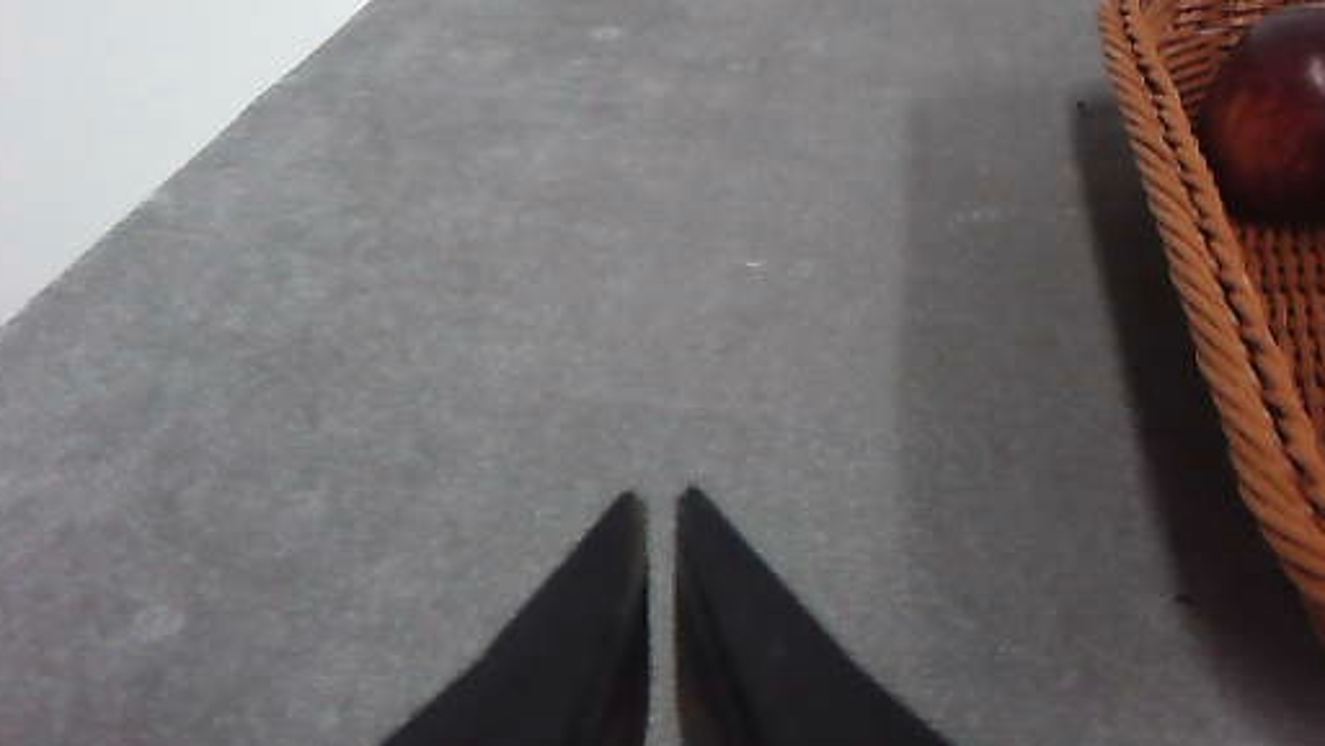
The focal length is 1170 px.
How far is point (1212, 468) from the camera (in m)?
0.288
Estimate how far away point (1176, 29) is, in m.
0.401
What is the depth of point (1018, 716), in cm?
23.3
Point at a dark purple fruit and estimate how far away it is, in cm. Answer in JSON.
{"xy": [1323, 99], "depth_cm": 33.2}
